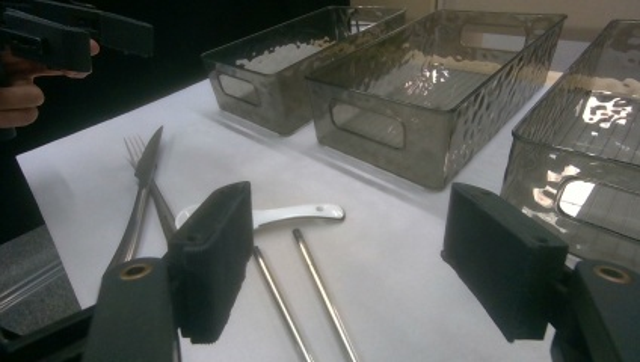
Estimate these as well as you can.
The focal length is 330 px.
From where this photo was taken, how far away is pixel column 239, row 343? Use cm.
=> 20.0 centimeters
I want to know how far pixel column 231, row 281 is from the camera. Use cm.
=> 7.9 centimeters
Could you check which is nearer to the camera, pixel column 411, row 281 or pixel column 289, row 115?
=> pixel column 411, row 281
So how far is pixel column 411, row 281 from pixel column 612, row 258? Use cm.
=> 11.8 centimeters
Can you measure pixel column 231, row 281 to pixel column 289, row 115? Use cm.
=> 31.1 centimeters
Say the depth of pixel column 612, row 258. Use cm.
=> 19.4 centimeters
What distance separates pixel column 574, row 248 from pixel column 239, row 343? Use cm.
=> 21.9 centimeters
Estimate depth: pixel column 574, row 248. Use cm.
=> 20.8 centimeters
